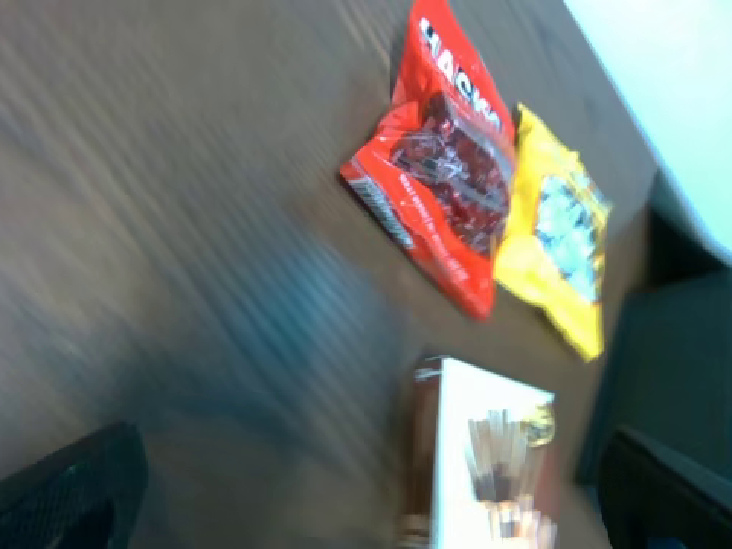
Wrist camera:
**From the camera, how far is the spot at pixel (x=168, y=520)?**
153 mm.

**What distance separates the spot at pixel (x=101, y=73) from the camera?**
179 mm.

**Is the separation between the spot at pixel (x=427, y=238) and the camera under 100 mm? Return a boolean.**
False

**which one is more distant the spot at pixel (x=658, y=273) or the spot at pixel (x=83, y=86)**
The spot at pixel (x=658, y=273).

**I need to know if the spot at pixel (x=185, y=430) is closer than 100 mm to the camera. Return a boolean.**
False

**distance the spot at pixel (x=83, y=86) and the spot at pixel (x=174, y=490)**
142 mm.

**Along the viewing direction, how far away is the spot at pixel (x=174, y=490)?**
156 mm.

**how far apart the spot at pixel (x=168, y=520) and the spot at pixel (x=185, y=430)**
27 mm.

